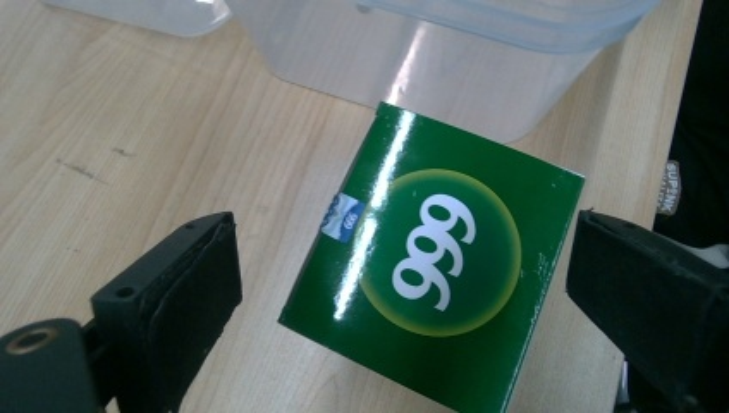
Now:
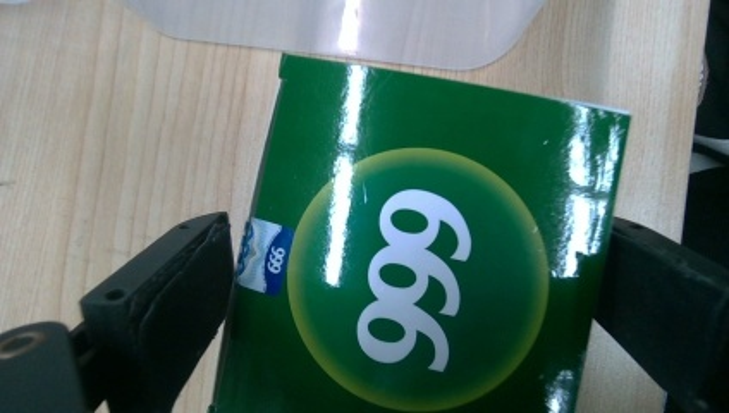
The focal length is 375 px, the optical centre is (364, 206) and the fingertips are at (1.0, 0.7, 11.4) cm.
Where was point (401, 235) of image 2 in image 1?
[432, 220]
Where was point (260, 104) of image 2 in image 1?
[333, 136]
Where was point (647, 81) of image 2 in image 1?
[622, 179]
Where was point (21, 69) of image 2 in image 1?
[166, 79]
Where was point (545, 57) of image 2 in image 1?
[549, 146]
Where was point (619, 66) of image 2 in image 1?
[603, 163]
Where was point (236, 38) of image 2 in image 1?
[327, 88]
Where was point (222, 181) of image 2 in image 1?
[291, 186]
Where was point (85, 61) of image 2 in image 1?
[212, 82]
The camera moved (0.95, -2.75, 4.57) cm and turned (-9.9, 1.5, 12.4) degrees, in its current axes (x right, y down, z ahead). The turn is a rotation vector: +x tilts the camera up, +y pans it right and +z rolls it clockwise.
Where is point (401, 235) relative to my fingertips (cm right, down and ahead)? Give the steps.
In image 1: (432, 220)
Lens distortion: small
With the camera's turn undone = (432, 220) rotated by (9.9, -1.5, -12.4) degrees = (417, 141)
Shift in y = 141 - 235 = -94 px
Pixels from centre = 141 - 206 = -65 px
Depth = (focal length · move down - pixels from centre · move ahead) / shift = (375 · (-2.75) - (-65) · 4.57) / (-94) = (-1031.25 - (-297.05)) / (-94) = -734.2 / (-94) = 7.8 cm
Right of the camera = (x - centre x) · depth / focal length = (401 - 364) · 7.8 / 375 = 0.8 cm
Down from the camera = (y - centre y) · depth / focal length = (235 - 206) · 7.8 / 375 = 0.6 cm
From the fingertips = (right, down, depth) - fingertips = (0.8, 0.6, 7.8) - (1.0, 0.7, 11.4) = (-0.2, -0.1, -3.6) cm
Between the fingers? maybe
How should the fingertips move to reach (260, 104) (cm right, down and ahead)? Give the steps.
In image 1: (333, 136)
Lens distortion: small
With the camera's turn undone = (333, 136) rotated by (9.9, -1.5, -12.4) degrees = (299, 76)
Shift in x = 299 - 260 = 39 px
Pixels from centre = 299 - 364 = -65 px
Depth = (focal length · move right - pixels from centre · move ahead) / shift = (375 · 0.95 - (-65) · 4.57) / 39 = (356.25 - (-297.05)) / 39 = 653.3 / 39 = 16.8 cm
Right of the camera = (x - centre x) · depth / focal length = (260 - 364) · 16.8 / 375 = -4.7 cm
Down from the camera = (y - centre y) · depth / focal length = (104 - 206) · 16.8 / 375 = -4.6 cm
From the fingertips = (right, down, depth) - fingertips = (-4.7, -4.6, 16.8) - (1.0, 0.7, 11.4) = (-5.7, -5.3, 5.4) cm
Between the fingers? no
